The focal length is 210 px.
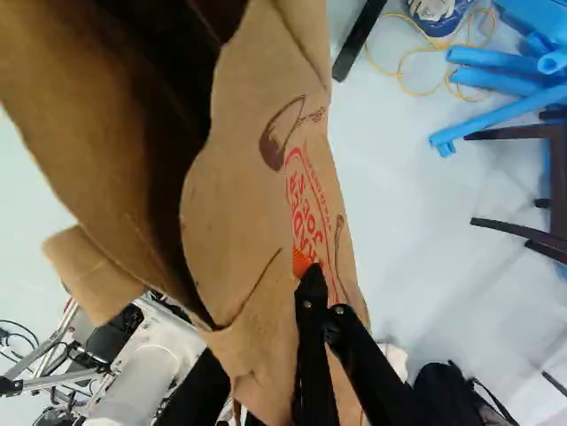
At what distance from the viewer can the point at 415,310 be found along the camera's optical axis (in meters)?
1.242

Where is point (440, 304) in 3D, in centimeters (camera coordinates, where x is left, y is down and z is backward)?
(-87.6, 49.2, -123.7)

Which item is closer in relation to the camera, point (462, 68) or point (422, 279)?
point (462, 68)

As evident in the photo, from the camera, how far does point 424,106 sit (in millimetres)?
937

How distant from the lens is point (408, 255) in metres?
1.140

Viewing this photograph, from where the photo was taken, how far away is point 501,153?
39.37 inches

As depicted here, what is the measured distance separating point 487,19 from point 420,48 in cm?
30.2

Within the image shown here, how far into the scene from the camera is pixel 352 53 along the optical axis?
32.84 inches

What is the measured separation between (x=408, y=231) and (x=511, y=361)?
1.317 metres

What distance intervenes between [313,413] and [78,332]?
0.910 metres

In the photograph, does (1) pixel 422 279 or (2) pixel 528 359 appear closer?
(1) pixel 422 279

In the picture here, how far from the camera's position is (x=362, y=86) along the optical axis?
0.911 metres

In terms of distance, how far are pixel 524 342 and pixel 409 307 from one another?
919 millimetres

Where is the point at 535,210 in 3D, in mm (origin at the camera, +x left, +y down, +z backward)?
(-1292, -54, -1088)

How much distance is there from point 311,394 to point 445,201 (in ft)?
4.106

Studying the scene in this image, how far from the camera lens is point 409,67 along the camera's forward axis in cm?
89.2

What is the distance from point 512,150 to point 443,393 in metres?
1.375

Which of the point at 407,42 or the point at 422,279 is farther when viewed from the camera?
the point at 422,279

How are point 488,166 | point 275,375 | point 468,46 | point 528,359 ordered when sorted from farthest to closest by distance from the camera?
point 528,359, point 488,166, point 468,46, point 275,375

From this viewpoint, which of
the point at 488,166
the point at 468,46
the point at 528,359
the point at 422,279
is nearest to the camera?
the point at 468,46

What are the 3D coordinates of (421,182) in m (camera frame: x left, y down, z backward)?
(-0.633, -0.188, -1.032)

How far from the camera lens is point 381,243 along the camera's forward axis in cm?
111.8

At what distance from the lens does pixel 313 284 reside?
5.72 inches
